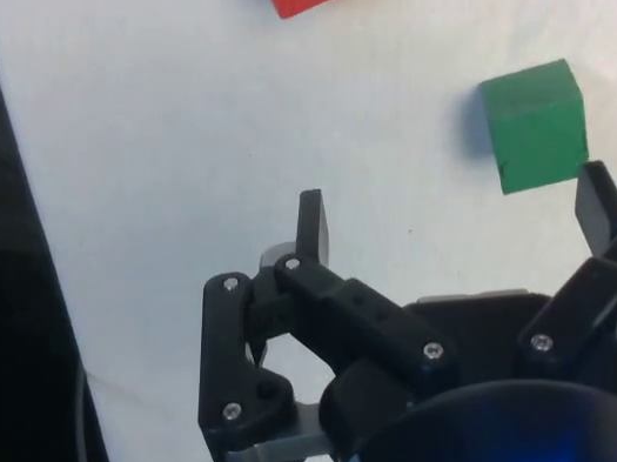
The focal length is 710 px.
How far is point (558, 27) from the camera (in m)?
0.40
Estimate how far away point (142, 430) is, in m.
0.65
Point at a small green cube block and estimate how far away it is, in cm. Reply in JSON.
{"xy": [534, 126], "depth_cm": 39.0}
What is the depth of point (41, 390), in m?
1.32
